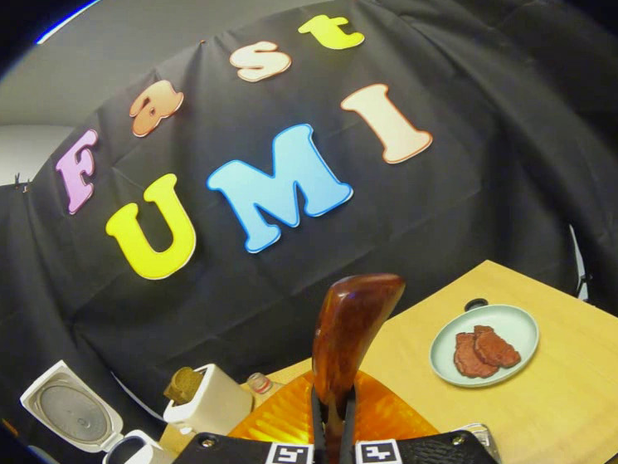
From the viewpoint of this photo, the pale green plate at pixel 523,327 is 31.4 centimetres away.
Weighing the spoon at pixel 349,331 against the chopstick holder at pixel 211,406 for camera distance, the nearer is the spoon.
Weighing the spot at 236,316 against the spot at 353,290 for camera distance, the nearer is the spot at 353,290.
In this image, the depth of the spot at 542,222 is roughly 56.0 centimetres.
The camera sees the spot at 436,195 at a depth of 67.3 centimetres.
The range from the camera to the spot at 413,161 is 67.7 centimetres.
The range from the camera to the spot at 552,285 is 55.4 centimetres.
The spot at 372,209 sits 70.1 centimetres from the camera.
